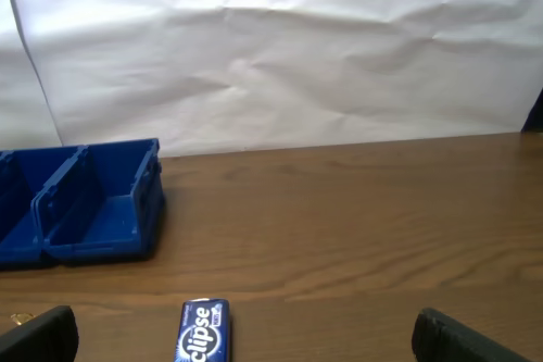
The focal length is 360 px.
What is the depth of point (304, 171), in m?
0.547
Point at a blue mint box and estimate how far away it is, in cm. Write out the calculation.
Position in the image: (202, 347)
Endpoints: (176, 345), (229, 345)
Size in the image = 229 - 176 = 53 px
True size: about 3.9 cm
Depth = focal length * true size / size in the image = 360 * 3.9 / 53 = 26.5 cm
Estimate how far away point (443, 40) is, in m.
0.536
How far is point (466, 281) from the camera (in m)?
0.332
